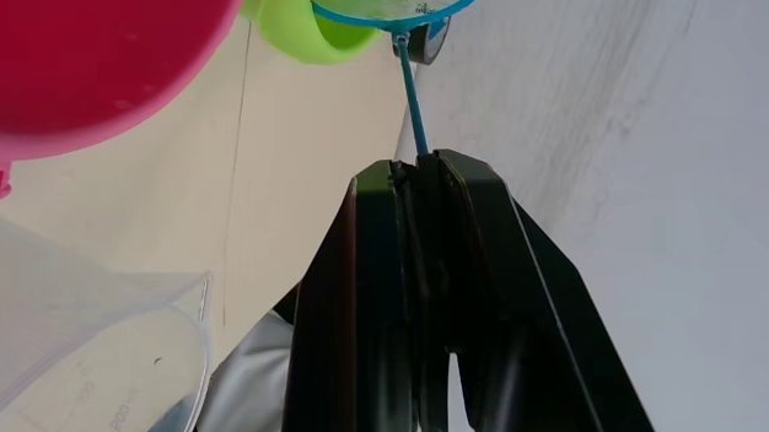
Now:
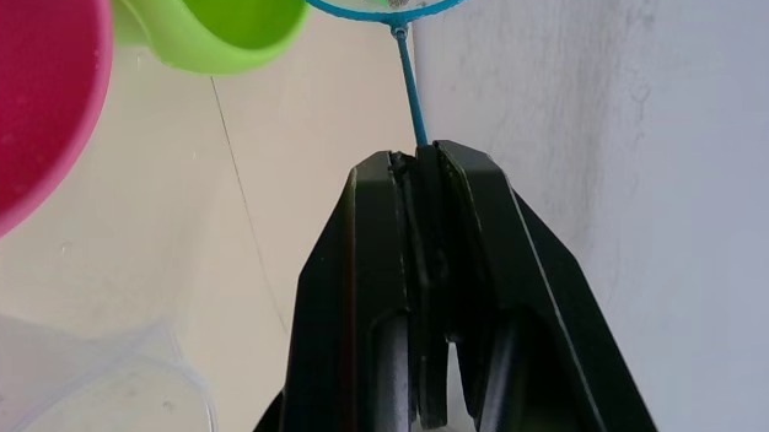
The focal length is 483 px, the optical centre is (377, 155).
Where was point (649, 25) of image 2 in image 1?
[642, 124]
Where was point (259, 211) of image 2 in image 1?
[251, 188]
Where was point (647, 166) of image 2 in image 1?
[605, 253]
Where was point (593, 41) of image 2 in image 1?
[589, 123]
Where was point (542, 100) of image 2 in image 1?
[526, 163]
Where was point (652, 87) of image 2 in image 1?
[629, 182]
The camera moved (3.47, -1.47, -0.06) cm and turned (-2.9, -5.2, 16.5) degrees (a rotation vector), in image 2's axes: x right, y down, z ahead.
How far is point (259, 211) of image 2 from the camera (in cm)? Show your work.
Match in image 1: (251, 188)
Lens distortion: small
Without the rotation = (251, 188) rotated by (2.9, 5.2, -16.5) degrees = (307, 191)
Parallax in x = 307 − 259 = 48 px
Pixels from centre = 307 − 377 = -70 px
Depth = (focal length × move right − pixels from centre × move ahead) ÷ parallax = (483 × 3.47 − (-70) × (-0.06)) ÷ 48 = (1676.01 − 4.2) ÷ 48 = 1671.81 ÷ 48 = 34.8 cm
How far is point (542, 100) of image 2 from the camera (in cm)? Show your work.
Match in image 1: (526, 163)
Lens distortion: small
Without the rotation = (526, 163) rotated by (2.9, 5.2, -16.5) degrees = (568, 88)
Parallax in x = 568 − 542 = 26 px
Pixels from centre = 568 − 377 = 191 px
Depth = (focal length × move right − pixels from centre × move ahead) ÷ parallax = (483 × 3.47 − 191 × (-0.06)) ÷ 26 = (1676.01 − (-11.46)) ÷ 26 = 1687.47 ÷ 26 = 64.9 cm
